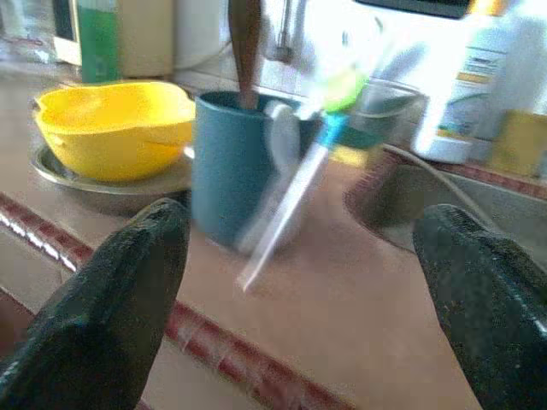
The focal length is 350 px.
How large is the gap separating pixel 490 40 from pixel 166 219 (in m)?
0.530

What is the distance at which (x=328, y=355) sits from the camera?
0.169 m

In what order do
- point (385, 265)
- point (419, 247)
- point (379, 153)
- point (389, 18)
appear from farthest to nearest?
point (389, 18), point (379, 153), point (385, 265), point (419, 247)

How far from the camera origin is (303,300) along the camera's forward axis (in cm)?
20.2

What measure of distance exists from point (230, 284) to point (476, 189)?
17.90 inches

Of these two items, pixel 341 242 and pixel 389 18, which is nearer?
pixel 341 242

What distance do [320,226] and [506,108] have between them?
1.474 ft

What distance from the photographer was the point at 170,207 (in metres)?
0.090

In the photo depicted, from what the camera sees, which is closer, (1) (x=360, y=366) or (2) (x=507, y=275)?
(2) (x=507, y=275)

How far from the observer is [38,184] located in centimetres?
28.2

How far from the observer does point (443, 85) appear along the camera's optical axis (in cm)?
49.1

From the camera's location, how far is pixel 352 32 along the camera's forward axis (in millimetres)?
613

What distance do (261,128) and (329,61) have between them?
1.733 ft

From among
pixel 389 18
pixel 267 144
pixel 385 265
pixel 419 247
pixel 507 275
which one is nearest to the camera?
pixel 507 275

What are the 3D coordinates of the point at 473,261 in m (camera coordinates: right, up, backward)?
(0.043, -0.013, -0.073)

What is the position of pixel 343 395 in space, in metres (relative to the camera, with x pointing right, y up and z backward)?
(0.031, -0.087, -0.151)

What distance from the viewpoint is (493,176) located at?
51.6cm

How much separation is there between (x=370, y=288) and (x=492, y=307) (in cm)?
16.0

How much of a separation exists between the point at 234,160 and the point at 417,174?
41.1 cm

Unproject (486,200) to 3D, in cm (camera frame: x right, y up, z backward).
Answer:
(31.8, -0.3, -50.9)

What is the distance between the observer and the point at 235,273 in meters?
0.215

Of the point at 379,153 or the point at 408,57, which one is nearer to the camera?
the point at 379,153

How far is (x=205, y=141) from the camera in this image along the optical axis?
0.204m
